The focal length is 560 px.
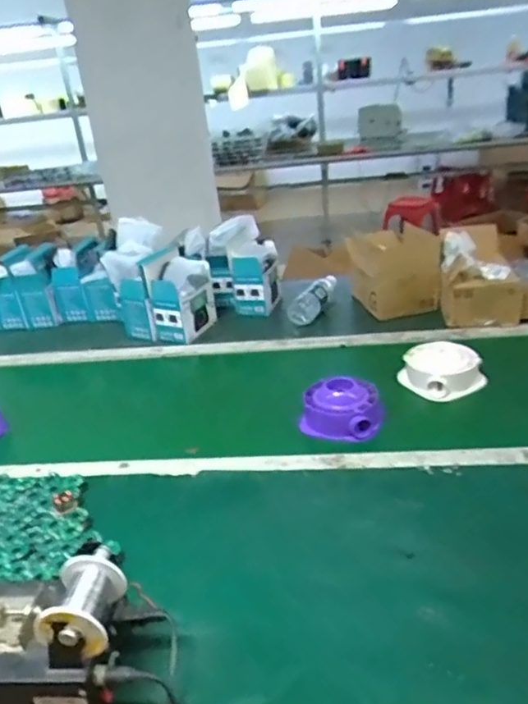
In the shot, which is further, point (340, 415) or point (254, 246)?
point (254, 246)

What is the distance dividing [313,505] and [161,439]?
0.939 metres

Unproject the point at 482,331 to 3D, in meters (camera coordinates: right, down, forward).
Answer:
(0.518, -0.048, 1.323)

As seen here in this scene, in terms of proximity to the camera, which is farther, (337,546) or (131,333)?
(131,333)

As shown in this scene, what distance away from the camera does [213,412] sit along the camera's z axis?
157.9cm

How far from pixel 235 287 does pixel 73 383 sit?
576mm

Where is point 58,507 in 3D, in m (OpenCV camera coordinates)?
(-0.295, 0.223, 0.802)

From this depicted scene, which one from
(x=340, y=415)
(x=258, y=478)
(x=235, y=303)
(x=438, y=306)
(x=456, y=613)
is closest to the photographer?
(x=456, y=613)

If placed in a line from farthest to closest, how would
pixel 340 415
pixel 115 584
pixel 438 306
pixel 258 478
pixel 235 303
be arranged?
pixel 235 303
pixel 438 306
pixel 340 415
pixel 258 478
pixel 115 584

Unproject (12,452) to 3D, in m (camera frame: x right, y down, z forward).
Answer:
(-0.755, 0.302, 1.677)

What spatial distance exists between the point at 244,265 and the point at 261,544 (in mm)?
839

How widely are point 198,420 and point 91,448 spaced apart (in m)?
0.354

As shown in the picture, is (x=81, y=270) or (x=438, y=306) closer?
(x=438, y=306)

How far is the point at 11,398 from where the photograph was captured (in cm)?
164.6

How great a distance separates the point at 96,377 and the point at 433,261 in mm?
990

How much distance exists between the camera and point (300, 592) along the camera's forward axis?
692mm

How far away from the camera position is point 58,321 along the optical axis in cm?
157.0

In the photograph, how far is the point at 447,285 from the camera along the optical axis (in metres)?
1.250

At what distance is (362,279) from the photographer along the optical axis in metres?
1.503

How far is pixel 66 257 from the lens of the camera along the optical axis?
1.563 meters

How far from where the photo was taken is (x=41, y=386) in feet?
5.412

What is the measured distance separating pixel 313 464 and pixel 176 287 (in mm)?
612

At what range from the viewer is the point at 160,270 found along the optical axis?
52.67 inches
